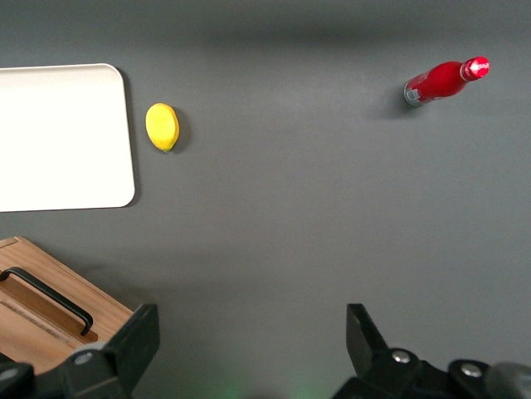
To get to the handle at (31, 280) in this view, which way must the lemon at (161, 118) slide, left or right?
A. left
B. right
A

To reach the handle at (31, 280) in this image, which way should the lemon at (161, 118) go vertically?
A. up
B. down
B

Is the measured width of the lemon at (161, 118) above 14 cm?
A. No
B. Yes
A

